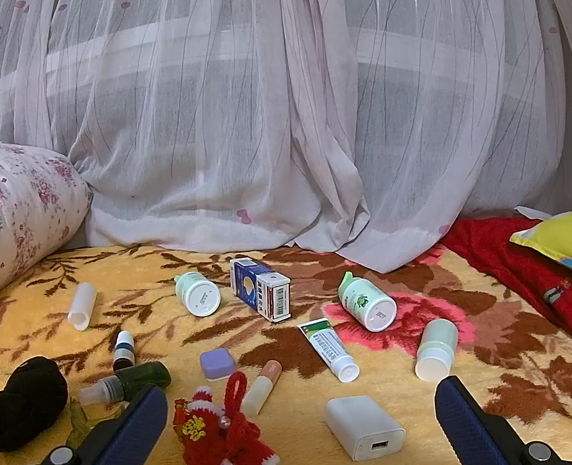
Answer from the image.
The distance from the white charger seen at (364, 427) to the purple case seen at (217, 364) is 16.2 cm.
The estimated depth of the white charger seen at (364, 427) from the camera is 18.1 cm.
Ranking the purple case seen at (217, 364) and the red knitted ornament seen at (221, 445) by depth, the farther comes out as the purple case.
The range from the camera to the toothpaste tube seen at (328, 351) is 31.6 cm.
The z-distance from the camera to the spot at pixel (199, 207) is 68.0 cm.
